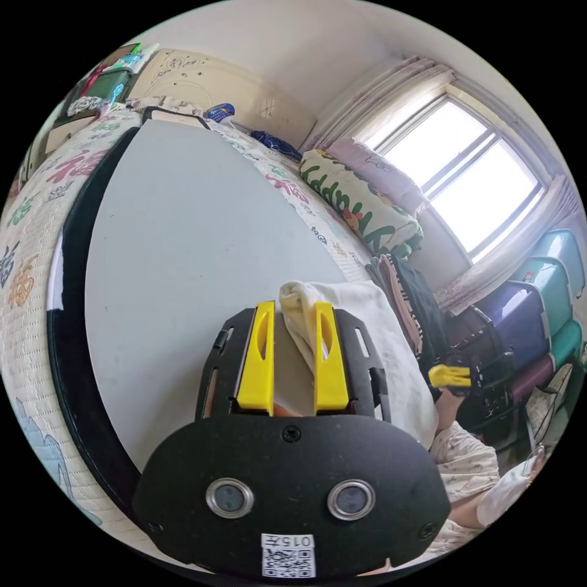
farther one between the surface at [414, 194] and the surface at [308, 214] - The surface at [414, 194].
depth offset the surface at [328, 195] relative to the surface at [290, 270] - 32.9 inches.
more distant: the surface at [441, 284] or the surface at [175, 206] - The surface at [441, 284].
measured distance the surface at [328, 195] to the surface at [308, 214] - 26.8 inches.
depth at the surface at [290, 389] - 7.1 inches.
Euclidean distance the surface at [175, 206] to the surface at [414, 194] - 54.1 inches.
